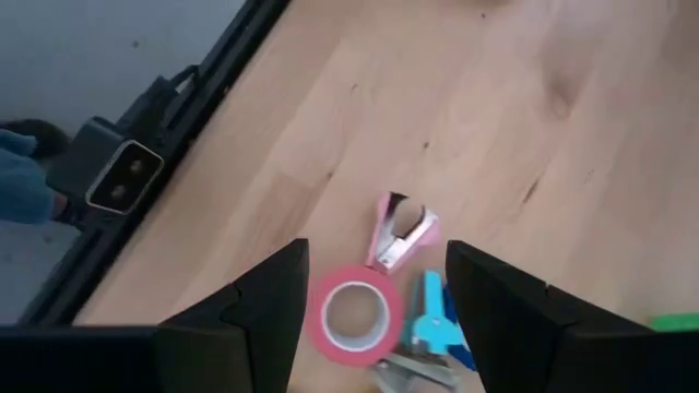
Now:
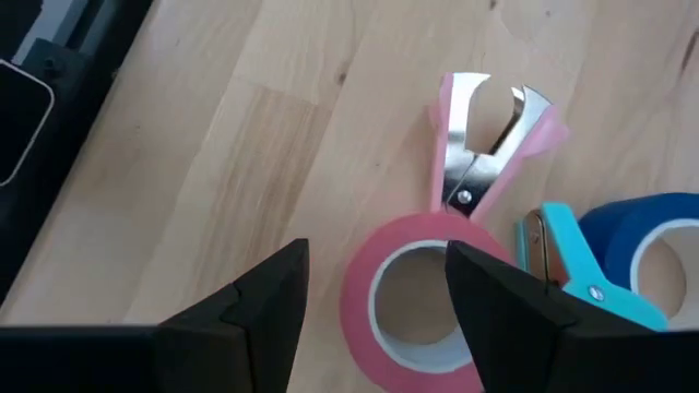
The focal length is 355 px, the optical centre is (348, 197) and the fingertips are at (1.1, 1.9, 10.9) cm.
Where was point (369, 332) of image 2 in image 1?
[321, 328]
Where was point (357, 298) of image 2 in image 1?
[316, 308]
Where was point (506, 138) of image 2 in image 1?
[412, 232]
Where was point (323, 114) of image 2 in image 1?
[316, 195]
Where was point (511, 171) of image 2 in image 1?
[413, 251]
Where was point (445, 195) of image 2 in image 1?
[376, 257]
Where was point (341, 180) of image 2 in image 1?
[318, 237]
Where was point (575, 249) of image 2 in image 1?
[434, 297]
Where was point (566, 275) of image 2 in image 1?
[425, 310]
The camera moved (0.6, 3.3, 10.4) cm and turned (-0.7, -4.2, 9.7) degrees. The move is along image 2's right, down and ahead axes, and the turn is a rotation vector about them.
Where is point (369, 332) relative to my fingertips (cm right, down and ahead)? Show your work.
In image 1: (321, 328)
Lens distortion: small, but the parallax is too slight for a reliable depth
Depth by eye ≈ 11.5 cm
Right of the camera = (x − centre x) × depth / focal length = (369 − 348) × 11.5 / 355 = 0.7 cm
Down from the camera = (y − centre y) × depth / focal length = (332 − 197) × 11.5 / 355 = 4.4 cm
Offset = (right, down, depth) − fingertips = (0.7, 4.4, 11.5) − (1.1, 1.9, 10.9) = (-0.4, 2.5, 0.6) cm
Between the fingers? no
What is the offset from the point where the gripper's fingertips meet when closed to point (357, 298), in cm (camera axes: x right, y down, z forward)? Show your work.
In image 1: (316, 308)
Lens distortion: small
With the camera's turn undone = (316, 308) rotated by (0.7, 4.2, -9.7) degrees = (361, 305)
Disparity in y = 305 − 298 = 7 px, too small to triangulate
Depth by eye ≈ 11.9 cm
Right of the camera = (x − centre x) × depth / focal length = (357 − 348) × 11.9 / 355 = 0.3 cm
Down from the camera = (y − centre y) × depth / focal length = (298 − 197) × 11.9 / 355 = 3.4 cm
Offset = (right, down, depth) − fingertips = (0.3, 3.4, 11.9) − (1.1, 1.9, 10.9) = (-0.8, 1.5, 1.0) cm
Between the fingers? maybe
